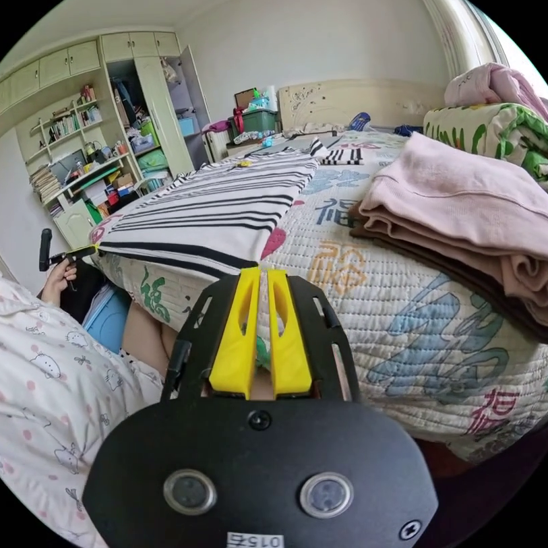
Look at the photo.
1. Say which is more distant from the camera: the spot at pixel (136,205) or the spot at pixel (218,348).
The spot at pixel (136,205)
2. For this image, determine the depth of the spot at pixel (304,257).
About 19.9 cm
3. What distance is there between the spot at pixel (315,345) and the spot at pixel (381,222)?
About 16.2 cm
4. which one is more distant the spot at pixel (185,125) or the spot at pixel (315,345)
The spot at pixel (185,125)
